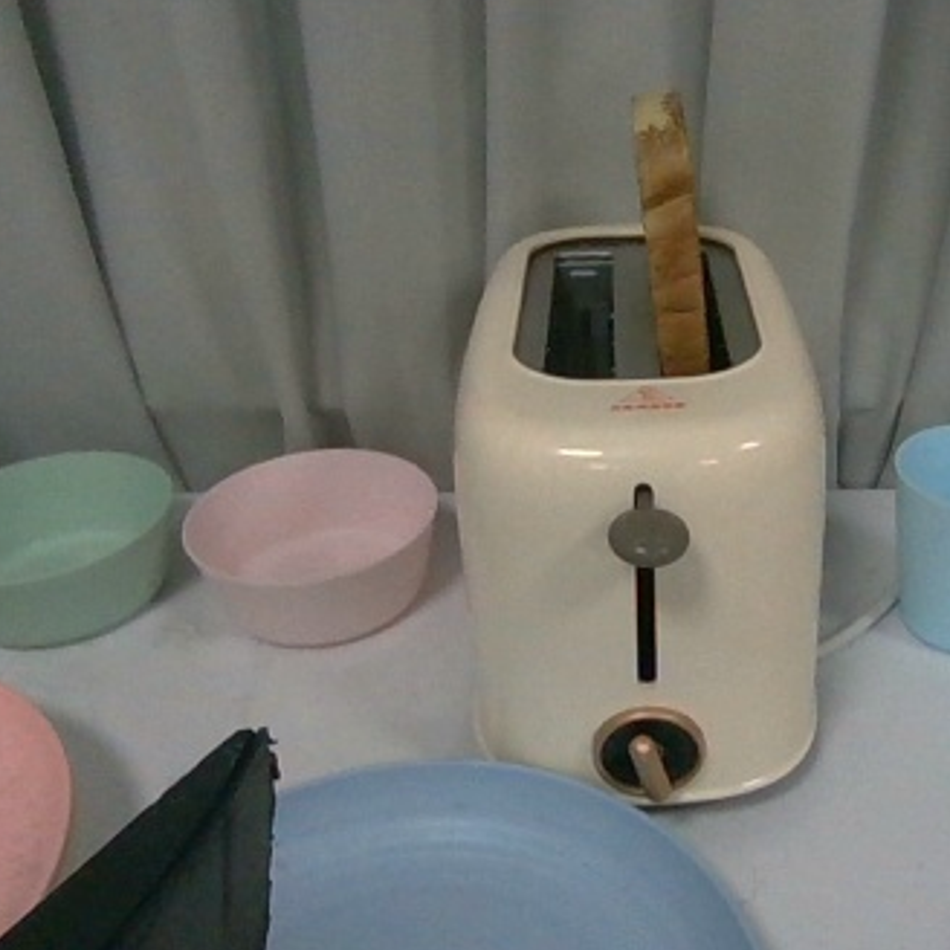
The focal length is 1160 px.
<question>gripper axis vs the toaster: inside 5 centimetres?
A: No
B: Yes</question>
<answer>A</answer>
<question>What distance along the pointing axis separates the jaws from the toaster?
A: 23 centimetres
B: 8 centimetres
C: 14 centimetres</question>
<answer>A</answer>
